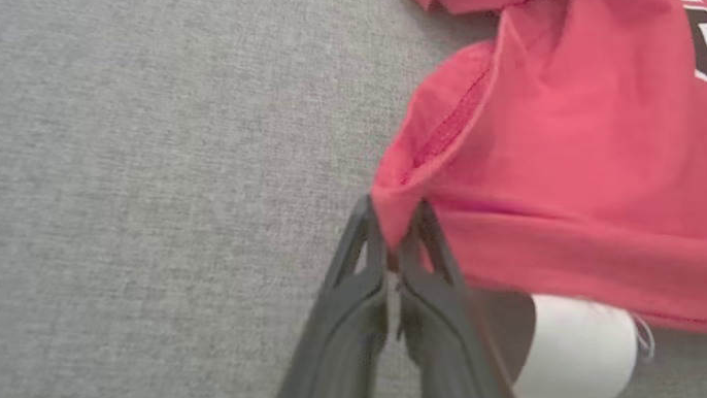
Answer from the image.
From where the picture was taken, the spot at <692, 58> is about 154 millimeters away.
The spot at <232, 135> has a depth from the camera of 151 millimeters.
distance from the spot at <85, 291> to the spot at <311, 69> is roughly 95 millimeters
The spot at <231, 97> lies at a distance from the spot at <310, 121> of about 26 millimeters.
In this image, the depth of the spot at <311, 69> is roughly 172 millimeters.
